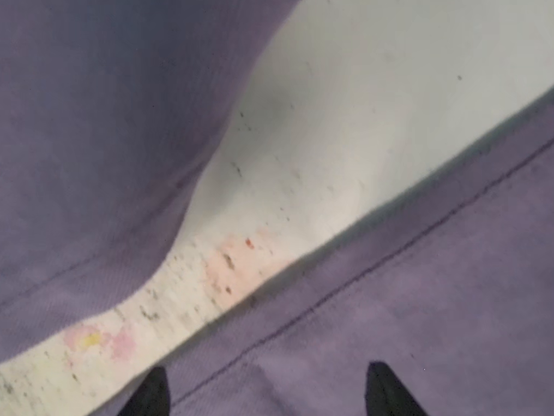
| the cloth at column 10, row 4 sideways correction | 2.7in to the left |
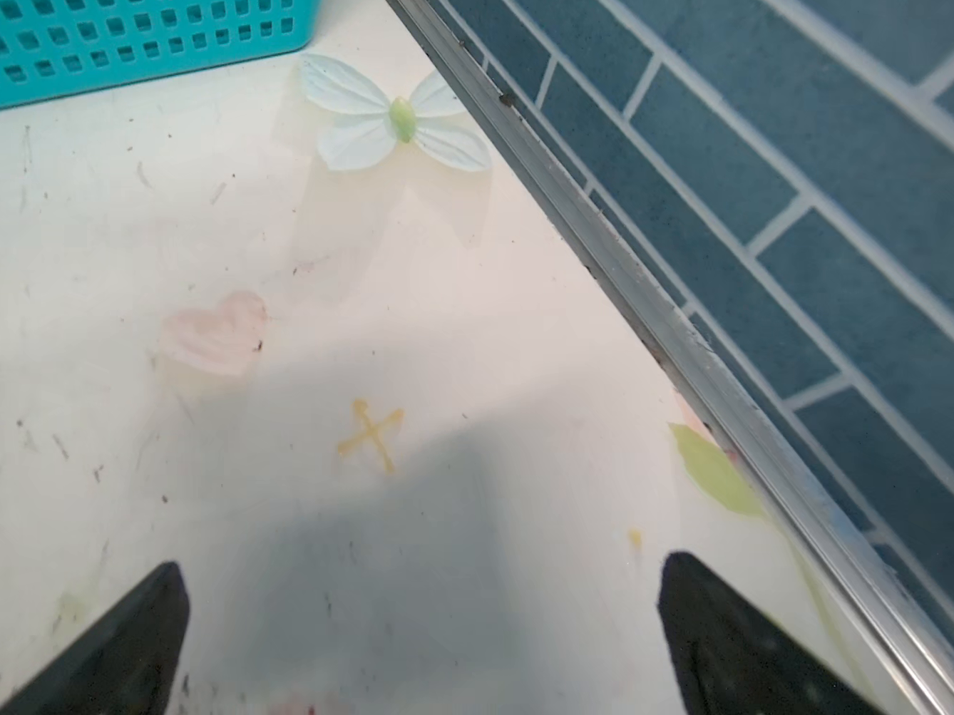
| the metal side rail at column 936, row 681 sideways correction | 7.7in to the right |
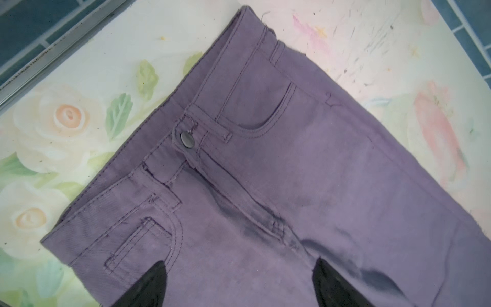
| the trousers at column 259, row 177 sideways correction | 1.1in to the right |
